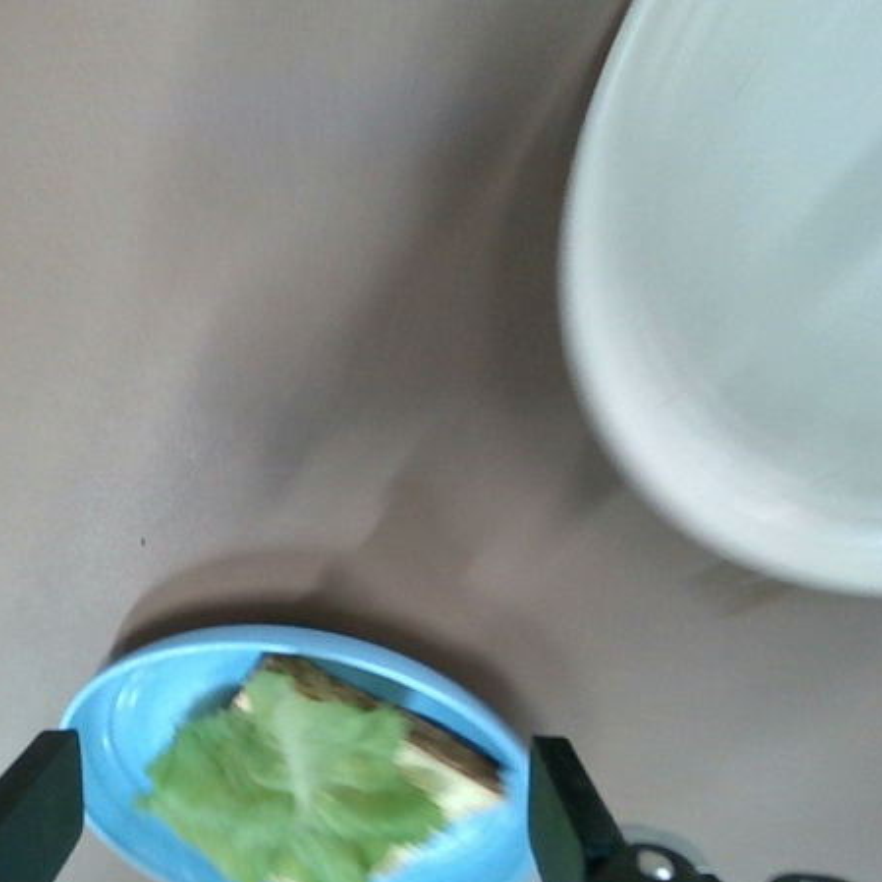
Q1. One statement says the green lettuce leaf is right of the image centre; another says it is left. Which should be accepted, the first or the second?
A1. the second

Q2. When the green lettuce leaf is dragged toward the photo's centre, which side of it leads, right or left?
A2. right

